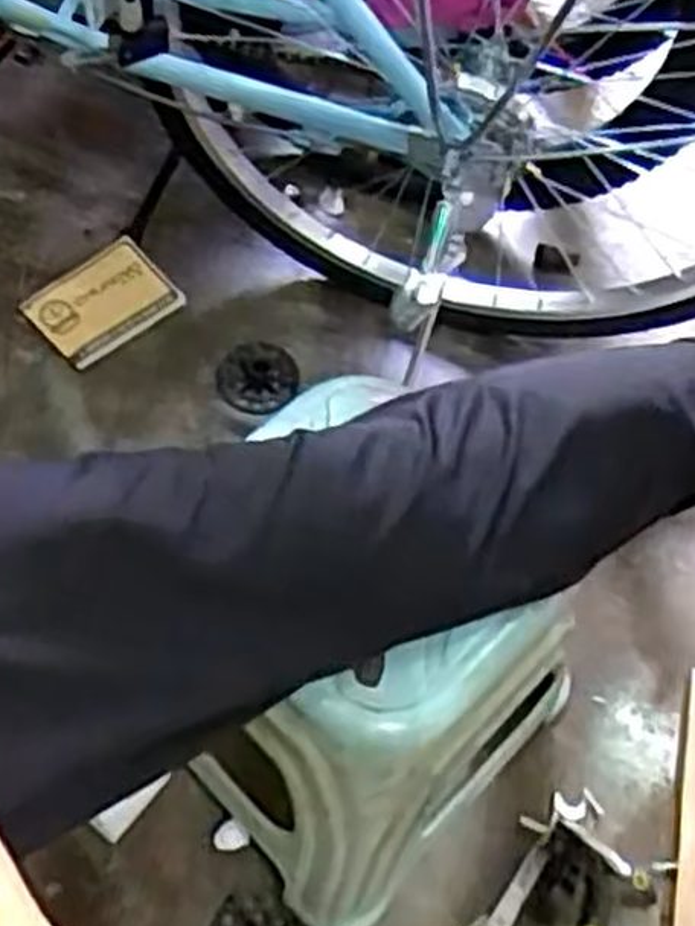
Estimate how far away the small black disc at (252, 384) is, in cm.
99.7
